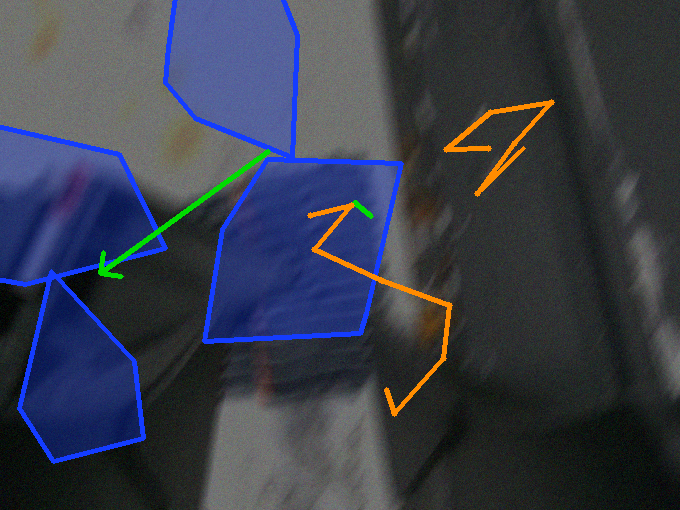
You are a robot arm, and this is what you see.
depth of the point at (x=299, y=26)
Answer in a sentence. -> I'd say 9.0 inches.
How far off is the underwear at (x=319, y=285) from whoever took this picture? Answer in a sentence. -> The underwear at (x=319, y=285) sits about 6.8 inches away.
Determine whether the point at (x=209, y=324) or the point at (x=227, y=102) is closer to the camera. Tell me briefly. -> The point at (x=209, y=324), I think.
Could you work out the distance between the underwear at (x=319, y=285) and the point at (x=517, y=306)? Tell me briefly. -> Best guess: 2.8 inches.
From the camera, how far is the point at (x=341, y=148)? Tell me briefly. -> Approximately 8.1 inches.
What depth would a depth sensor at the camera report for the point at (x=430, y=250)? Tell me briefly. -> Approximately 7.3 inches.
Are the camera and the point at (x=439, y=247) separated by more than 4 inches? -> Yes
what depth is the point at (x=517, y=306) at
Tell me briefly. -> Close to 6.6 inches.
